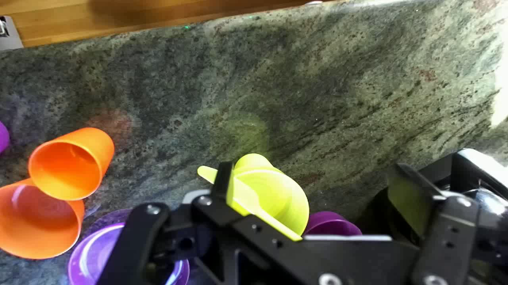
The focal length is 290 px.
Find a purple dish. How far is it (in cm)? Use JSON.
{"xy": [327, 223], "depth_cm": 49.9}
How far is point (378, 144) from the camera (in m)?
0.479
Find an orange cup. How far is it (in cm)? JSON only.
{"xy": [69, 160], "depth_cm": 39.7}
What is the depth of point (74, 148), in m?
0.404
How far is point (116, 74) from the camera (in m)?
0.385
